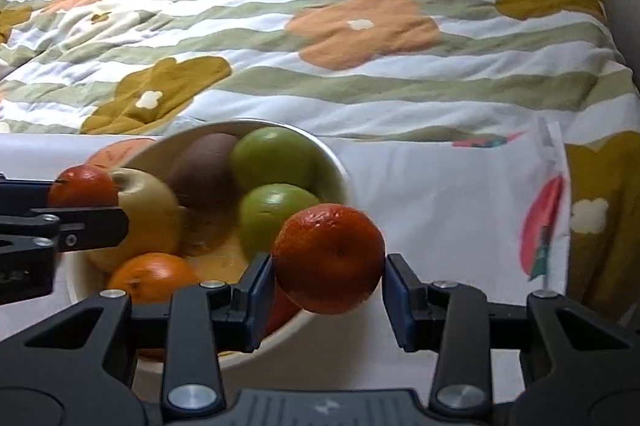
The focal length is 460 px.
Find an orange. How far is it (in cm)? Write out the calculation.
Location: (327, 253)
Edges: (313, 312), (342, 205)
Apparent span = √((342 - 313)² + (312 - 205)²) = 111 px
Real span ≈ 3.4 cm
Distance = focal length · real span / apparent span = 460 · 3.4 / 111 = 14.1 cm
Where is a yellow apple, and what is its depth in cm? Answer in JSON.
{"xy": [150, 203], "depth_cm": 27.0}
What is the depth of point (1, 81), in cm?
100.4
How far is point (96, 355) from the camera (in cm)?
6.4
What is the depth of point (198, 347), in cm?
7.3
